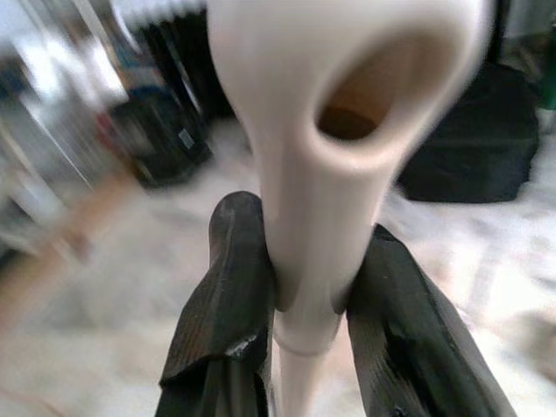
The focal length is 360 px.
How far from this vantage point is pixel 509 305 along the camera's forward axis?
82.5 centimetres

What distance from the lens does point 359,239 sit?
68mm

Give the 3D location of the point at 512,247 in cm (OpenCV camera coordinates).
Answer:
(59.3, 9.8, 89.3)

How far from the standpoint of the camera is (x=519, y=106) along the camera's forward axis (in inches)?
36.86

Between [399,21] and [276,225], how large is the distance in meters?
0.04

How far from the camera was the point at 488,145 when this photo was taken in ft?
2.86

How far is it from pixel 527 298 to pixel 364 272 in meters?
0.96

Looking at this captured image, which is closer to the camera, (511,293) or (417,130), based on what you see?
(417,130)

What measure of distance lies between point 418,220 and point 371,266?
1015 mm

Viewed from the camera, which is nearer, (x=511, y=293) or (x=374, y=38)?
(x=374, y=38)

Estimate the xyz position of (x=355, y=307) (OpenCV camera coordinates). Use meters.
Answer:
(0.016, 0.021, 0.076)

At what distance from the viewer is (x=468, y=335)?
6.1cm

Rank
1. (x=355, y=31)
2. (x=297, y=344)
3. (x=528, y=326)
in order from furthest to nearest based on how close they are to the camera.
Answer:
1. (x=528, y=326)
2. (x=297, y=344)
3. (x=355, y=31)

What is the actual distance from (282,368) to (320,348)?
0.03 m

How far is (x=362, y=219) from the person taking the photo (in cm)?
6.5

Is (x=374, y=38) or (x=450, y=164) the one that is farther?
(x=450, y=164)

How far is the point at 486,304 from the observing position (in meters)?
0.83

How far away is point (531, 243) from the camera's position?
89.0 cm

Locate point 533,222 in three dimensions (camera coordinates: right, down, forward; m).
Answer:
(0.668, 0.038, 0.923)

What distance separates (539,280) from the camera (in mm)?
837

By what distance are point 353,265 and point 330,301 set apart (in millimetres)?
13

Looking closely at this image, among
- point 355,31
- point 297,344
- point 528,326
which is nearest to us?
point 355,31

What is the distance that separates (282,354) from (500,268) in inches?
36.95
